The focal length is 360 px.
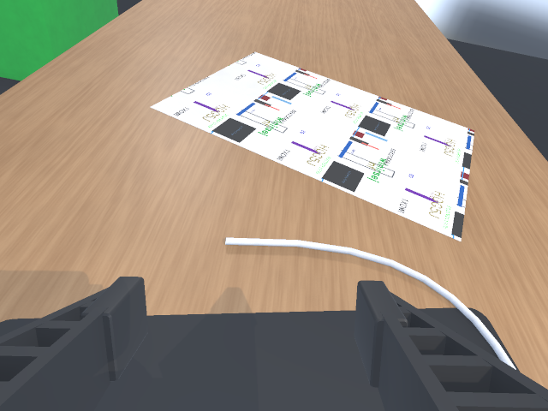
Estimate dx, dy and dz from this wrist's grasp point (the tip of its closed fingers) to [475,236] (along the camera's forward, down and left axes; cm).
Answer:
(16.8, -0.8, -16.6)

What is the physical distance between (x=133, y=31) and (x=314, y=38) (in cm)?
27.3

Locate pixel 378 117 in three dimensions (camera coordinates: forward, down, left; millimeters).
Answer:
(409, -99, -119)

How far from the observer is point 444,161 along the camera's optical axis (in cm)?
36.2

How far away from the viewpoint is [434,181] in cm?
33.2

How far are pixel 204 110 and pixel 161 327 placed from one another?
23.2cm

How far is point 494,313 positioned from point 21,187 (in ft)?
1.059

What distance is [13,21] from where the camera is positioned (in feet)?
5.873

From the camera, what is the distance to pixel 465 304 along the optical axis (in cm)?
23.3

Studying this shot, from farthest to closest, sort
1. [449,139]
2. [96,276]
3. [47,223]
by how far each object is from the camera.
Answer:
[449,139], [47,223], [96,276]

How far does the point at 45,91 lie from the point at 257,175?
219mm

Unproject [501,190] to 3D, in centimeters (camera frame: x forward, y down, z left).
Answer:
(34.0, -1.4, -21.4)

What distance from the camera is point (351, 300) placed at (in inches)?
8.70

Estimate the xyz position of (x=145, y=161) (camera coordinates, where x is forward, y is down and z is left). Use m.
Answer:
(0.286, -0.035, 0.102)

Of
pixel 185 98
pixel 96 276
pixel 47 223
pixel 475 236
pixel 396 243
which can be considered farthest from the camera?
pixel 185 98

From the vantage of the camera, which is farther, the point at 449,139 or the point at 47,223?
the point at 449,139

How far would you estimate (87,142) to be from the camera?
0.292 meters

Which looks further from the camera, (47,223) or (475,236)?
(475,236)

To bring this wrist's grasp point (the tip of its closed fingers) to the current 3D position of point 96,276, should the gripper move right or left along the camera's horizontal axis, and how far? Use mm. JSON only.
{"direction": "left", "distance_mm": 93}

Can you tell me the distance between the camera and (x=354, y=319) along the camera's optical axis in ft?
0.693

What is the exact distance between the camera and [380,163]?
1.116ft

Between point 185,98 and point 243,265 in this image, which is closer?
point 243,265

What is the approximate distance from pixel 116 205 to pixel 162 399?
13.3 centimetres

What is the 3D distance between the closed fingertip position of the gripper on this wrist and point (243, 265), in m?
0.111

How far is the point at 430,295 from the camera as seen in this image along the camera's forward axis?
234mm

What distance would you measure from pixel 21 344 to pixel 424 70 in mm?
600
